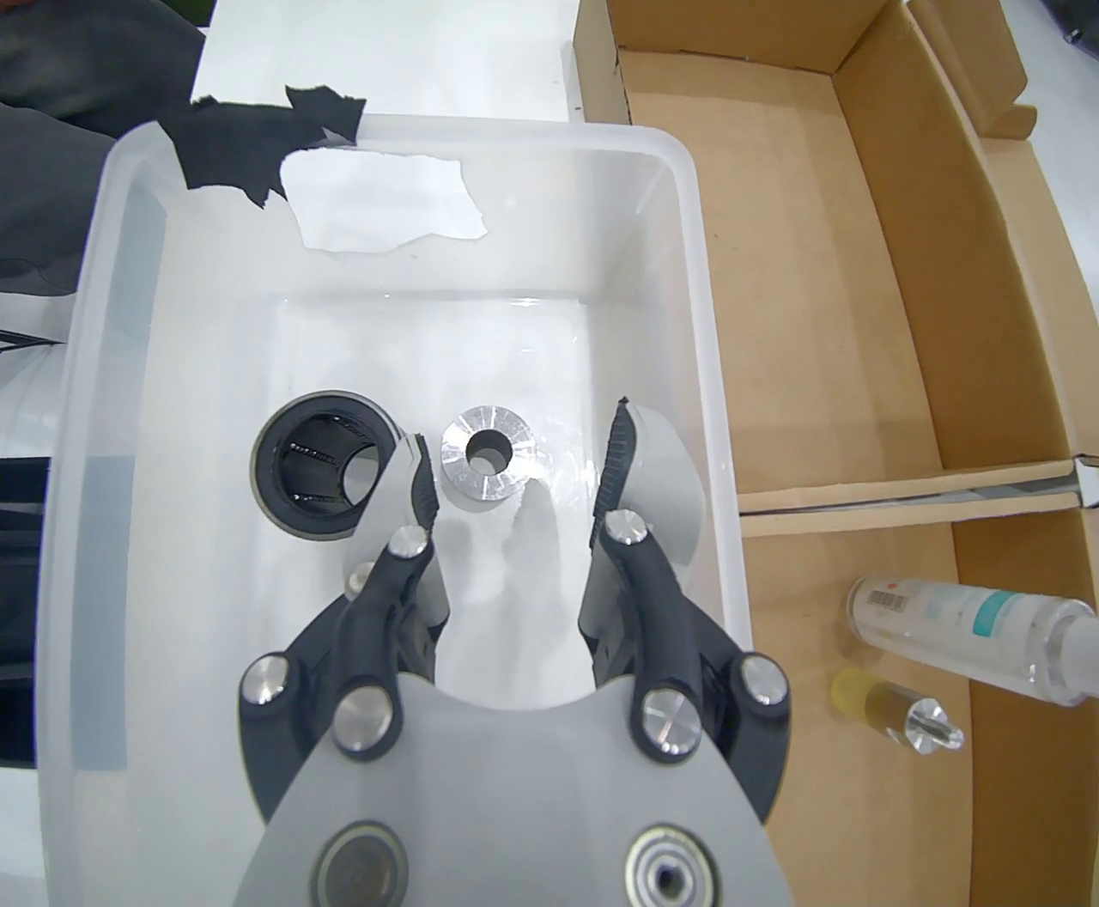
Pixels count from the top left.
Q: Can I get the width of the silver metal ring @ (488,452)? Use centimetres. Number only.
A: 3.8
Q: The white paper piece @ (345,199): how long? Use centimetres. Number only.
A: 7.2
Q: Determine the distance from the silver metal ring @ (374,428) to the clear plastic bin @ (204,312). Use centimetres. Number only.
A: 11.0
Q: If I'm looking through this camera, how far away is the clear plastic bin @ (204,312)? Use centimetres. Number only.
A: 17.6
